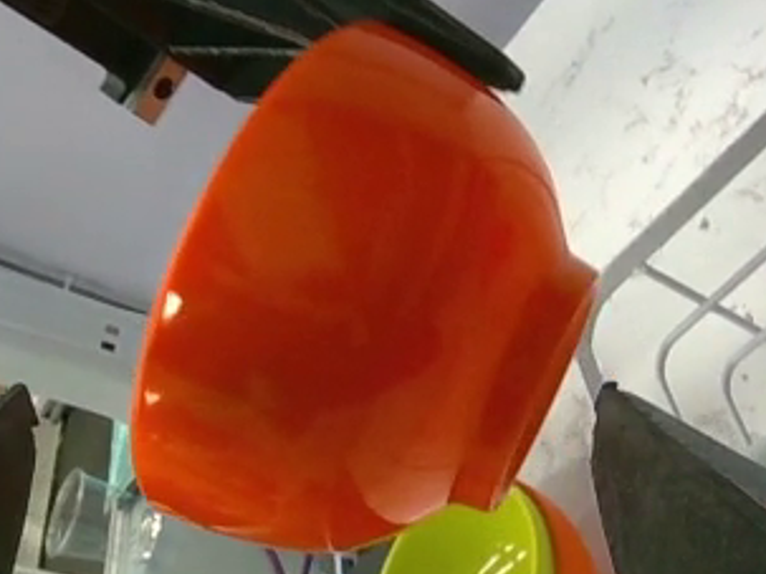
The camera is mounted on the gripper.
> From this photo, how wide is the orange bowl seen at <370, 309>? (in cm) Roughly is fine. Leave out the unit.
7
